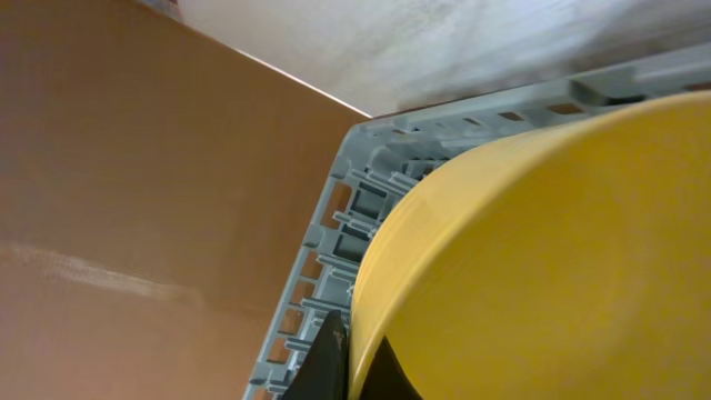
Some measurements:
- Depth of point 366,343 from the viewer, in inches? Answer in JSON.
- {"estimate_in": 2.8}
- Depth of point 146,152 from the viewer, in inches? Answer in JSON.
- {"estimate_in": 22.7}
- Depth of point 221,150 from the viewer, in inches? Answer in JSON.
- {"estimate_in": 24.3}
- Depth of point 391,127 from the viewer, in inches? Answer in JSON.
- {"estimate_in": 14.4}
